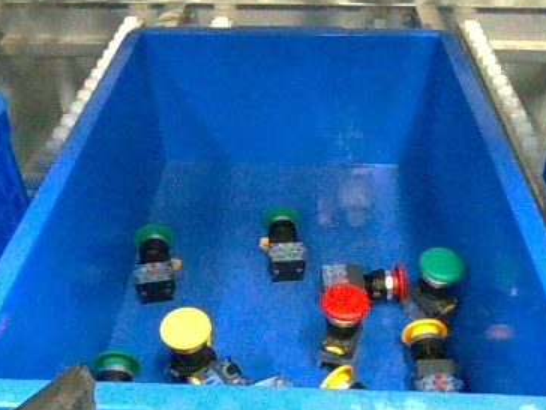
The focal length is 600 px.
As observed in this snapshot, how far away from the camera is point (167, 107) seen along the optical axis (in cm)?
74.2

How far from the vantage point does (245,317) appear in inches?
22.17

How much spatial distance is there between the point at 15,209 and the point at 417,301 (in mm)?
390

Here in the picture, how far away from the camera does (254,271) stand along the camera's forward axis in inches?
24.31

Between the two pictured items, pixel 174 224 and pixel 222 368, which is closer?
pixel 222 368

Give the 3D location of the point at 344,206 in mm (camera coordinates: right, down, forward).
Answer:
(84, 3, 711)

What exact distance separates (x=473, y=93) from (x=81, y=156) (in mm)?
357

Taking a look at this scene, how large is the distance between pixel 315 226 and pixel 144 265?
0.655 ft

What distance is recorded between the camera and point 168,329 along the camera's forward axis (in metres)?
0.472

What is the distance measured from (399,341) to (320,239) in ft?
0.531

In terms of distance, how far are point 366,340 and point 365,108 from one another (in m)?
0.310

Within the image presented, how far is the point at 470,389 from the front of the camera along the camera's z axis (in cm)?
45.8

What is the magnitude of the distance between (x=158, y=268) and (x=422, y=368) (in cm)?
26.5

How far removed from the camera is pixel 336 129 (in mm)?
753

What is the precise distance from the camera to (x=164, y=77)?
0.728 meters

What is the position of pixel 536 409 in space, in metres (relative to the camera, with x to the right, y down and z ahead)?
(0.132, 0.102, 0.289)

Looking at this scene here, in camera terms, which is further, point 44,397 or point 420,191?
point 420,191

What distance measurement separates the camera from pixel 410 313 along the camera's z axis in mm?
572

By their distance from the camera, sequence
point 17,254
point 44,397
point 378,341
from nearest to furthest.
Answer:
point 44,397 < point 17,254 < point 378,341

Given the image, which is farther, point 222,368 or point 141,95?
point 141,95

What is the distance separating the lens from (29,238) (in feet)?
1.304

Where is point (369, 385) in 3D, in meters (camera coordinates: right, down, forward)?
(0.082, 0.152, 0.494)

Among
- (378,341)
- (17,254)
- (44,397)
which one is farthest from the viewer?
(378,341)
